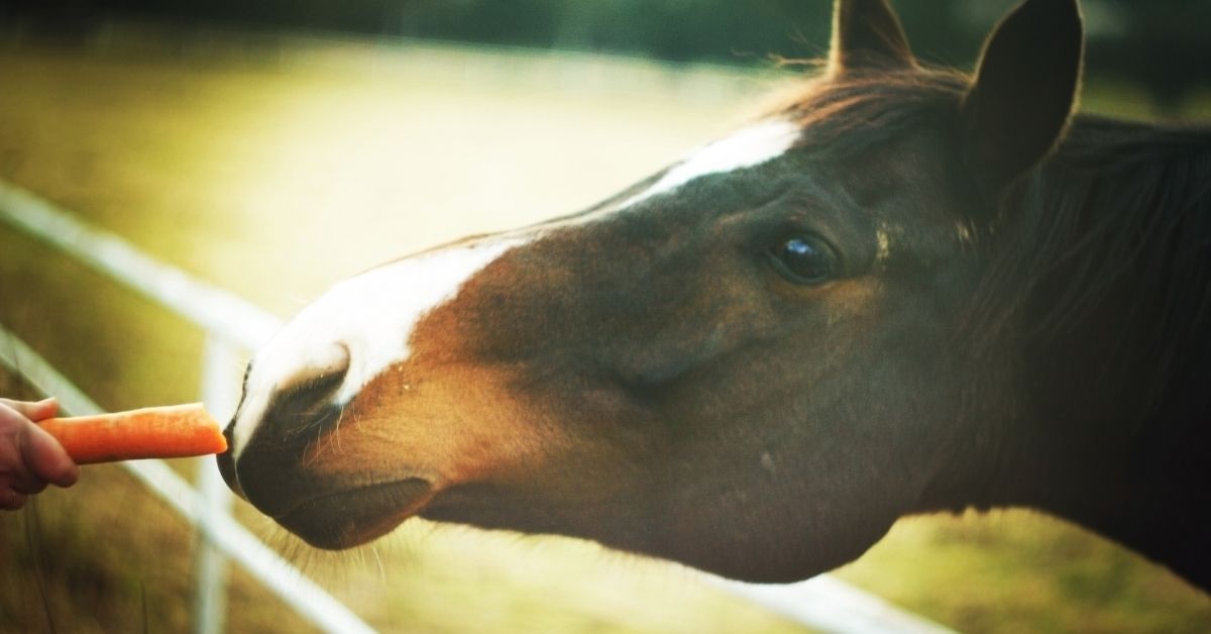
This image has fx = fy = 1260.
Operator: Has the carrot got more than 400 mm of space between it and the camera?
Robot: Yes
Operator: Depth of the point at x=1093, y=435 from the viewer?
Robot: Looks like 1022 mm.
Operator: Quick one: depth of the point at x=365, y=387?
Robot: The camera is 898 mm from the point at x=365, y=387.
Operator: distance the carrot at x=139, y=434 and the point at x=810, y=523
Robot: About 525 mm apart.
